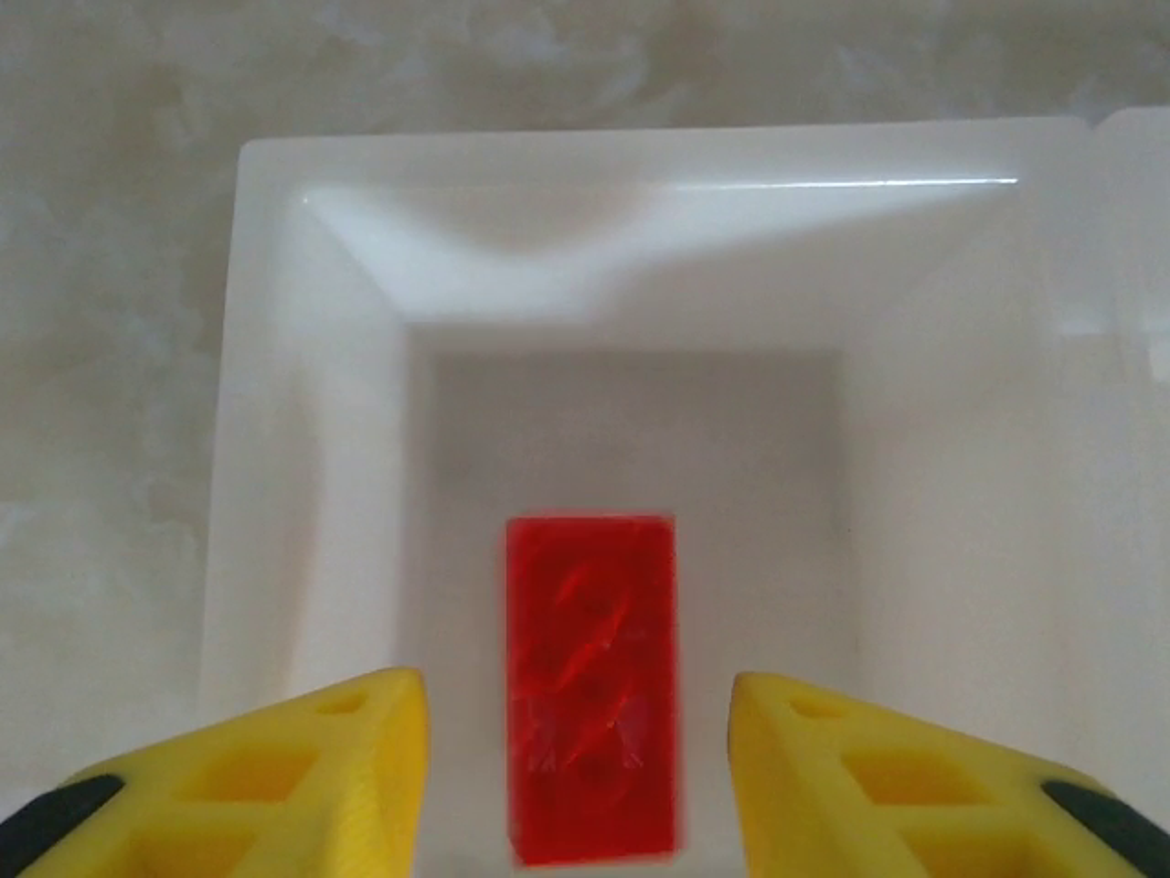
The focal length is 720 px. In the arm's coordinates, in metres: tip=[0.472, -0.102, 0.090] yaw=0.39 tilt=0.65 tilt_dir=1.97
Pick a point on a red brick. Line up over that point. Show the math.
Red brick: pixel (591, 686)
Going straight down, the gripper lands at: (579, 687)
Offset right in the image ≈ 0.001 m
Offset up in the image ≈ 0.001 m
Image right, in the arm's axes = (cos(yaw), sin(yaw)) = (cos(0.39), sin(0.39)) = (0.925, 0.380)
Image up, in the arm's axes = (-sin(yaw), cos(yaw)) = (-0.380, 0.925)
Move = offset right × image right + offset up × image up = 0.001 × (0.925, 0.380) + 0.001 × (-0.380, 0.925) = (0.001, 0.001) m
Goal = tip + move = (0.472, -0.102) + (0.001, 0.001) = (0.473, -0.101) m
Distance to move = √(0.001² + 0.001²) = 0.001 m
Lined up before moving (within 0.02 m)? 0.001 < 0.02, so yes
